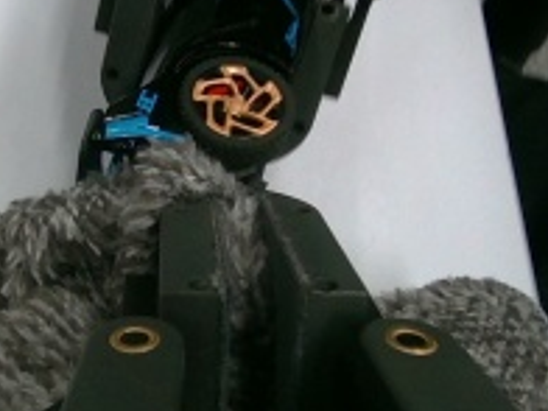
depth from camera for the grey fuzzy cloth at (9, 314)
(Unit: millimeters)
88 millimeters.
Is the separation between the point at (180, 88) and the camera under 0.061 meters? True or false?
False.
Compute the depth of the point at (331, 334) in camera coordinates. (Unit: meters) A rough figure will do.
0.08 meters.
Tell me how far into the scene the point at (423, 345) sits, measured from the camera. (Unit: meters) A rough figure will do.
0.07 meters.
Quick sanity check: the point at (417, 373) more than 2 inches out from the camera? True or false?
True.
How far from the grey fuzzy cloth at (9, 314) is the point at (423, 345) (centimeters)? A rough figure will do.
6 centimeters.
